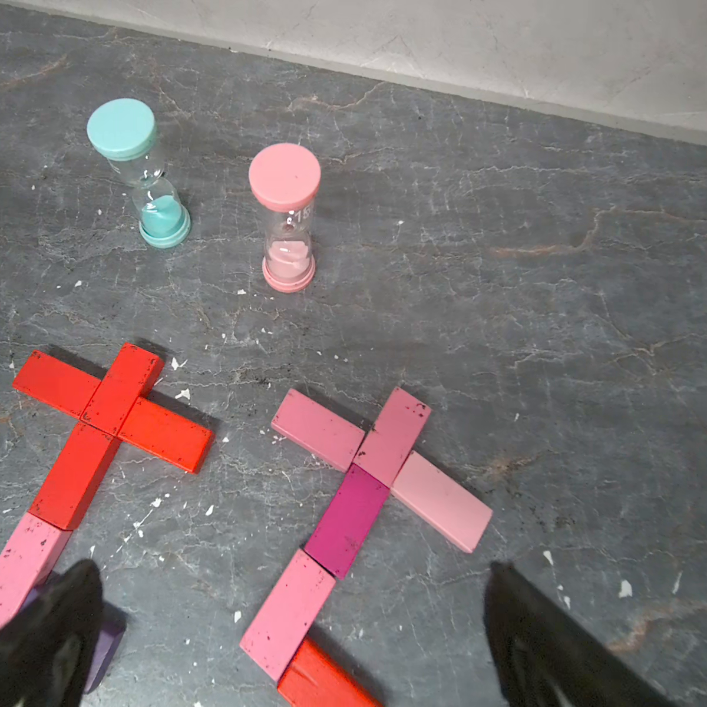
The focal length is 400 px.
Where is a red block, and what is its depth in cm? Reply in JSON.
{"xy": [89, 450], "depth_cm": 26.7}
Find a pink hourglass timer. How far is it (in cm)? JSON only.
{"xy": [286, 165], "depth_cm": 24.2}
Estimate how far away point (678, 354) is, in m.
0.30
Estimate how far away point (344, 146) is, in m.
0.38
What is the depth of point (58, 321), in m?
0.32
